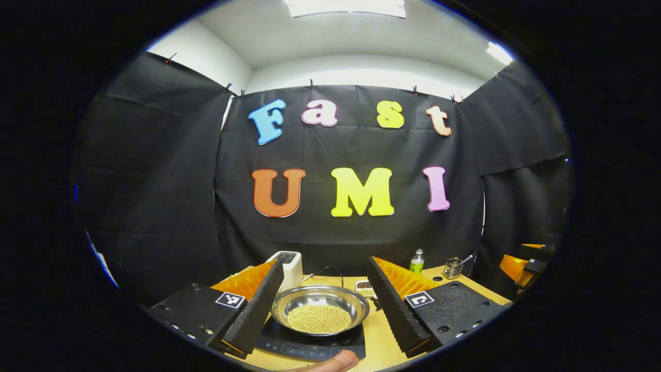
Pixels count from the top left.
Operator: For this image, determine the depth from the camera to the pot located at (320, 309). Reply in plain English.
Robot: In this image, the depth of the pot located at (320, 309) is roughly 37.9cm.
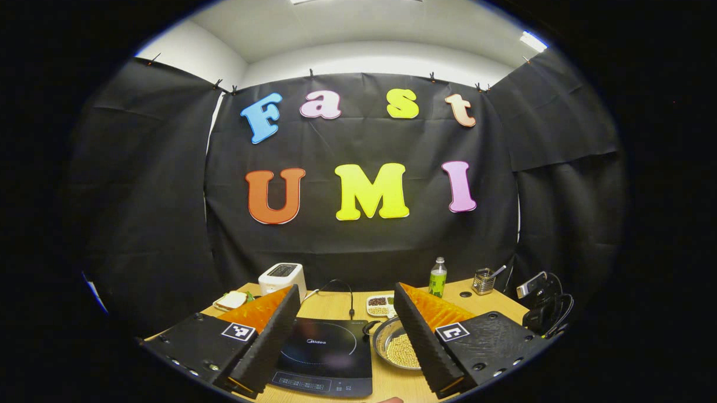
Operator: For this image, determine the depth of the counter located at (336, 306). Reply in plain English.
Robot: In this image, the depth of the counter located at (336, 306) is roughly 57.6cm.
